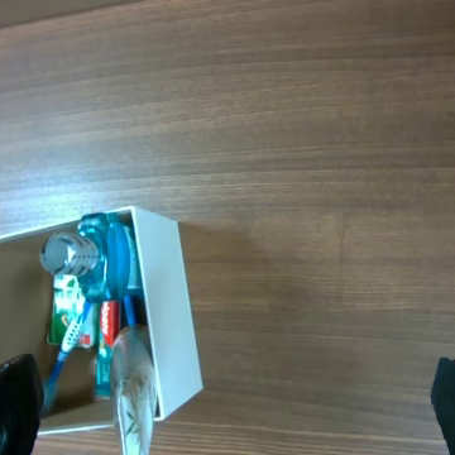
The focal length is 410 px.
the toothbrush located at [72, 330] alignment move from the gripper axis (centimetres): left by 19, then down by 21
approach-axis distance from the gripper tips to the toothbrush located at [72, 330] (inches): 11
